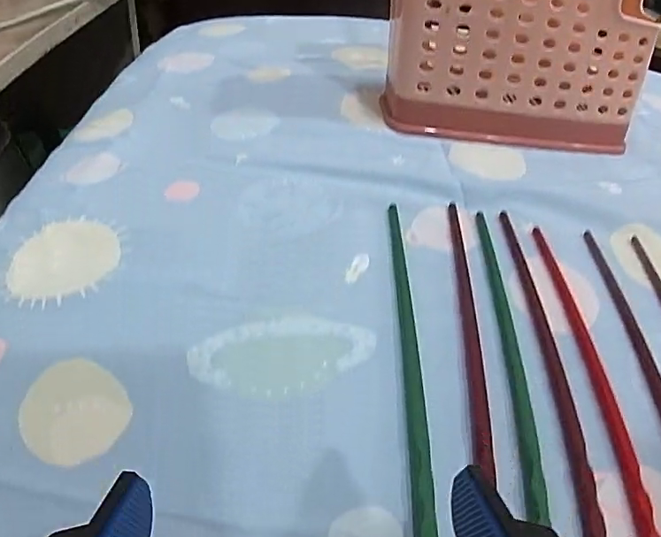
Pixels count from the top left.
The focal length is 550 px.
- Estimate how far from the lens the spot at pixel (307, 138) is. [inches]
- Depth: 13.4 in.
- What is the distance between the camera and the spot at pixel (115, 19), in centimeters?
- Looks like 58.7 cm.
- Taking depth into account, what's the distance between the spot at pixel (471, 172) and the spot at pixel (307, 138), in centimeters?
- About 10.4 cm apart.
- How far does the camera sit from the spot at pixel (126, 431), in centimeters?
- That's 18.5 cm.
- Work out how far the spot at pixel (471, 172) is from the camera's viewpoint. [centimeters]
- Looks like 31.9 cm.
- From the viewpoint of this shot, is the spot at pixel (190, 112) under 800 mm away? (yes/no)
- yes
